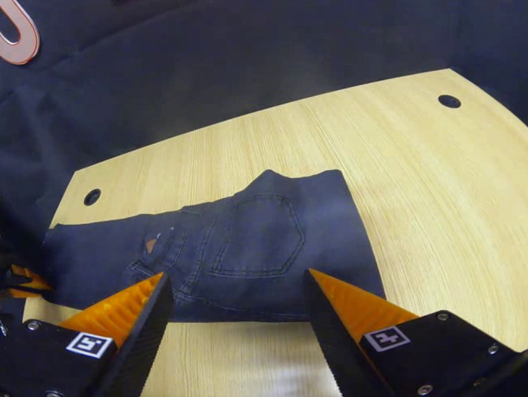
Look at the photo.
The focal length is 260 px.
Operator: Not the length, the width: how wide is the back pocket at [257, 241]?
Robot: Roughly 11.3 centimeters.
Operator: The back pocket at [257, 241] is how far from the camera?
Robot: It's about 28.3 centimeters away.
